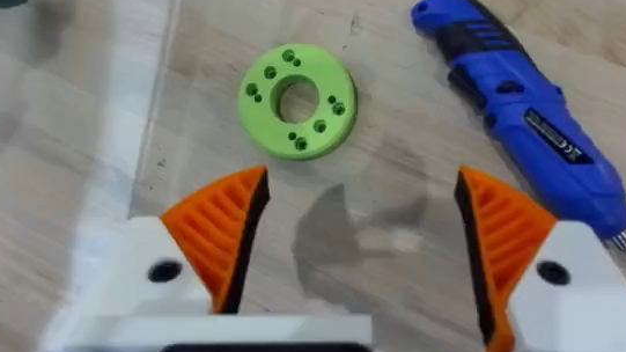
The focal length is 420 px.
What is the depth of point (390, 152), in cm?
32.4
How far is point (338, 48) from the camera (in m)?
0.338
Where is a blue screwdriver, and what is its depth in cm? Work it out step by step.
Location: (528, 124)
Endpoints: (503, 149), (565, 102)
Apparent size = sqrt((565 - 503)^2 + (149 - 102)^2) = 78 px
Actual size: about 5.0 cm
Distance from the camera = focal length * actual size / apparent size = 420 * 5.0 / 78 = 26.9 cm
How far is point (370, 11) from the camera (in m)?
0.339
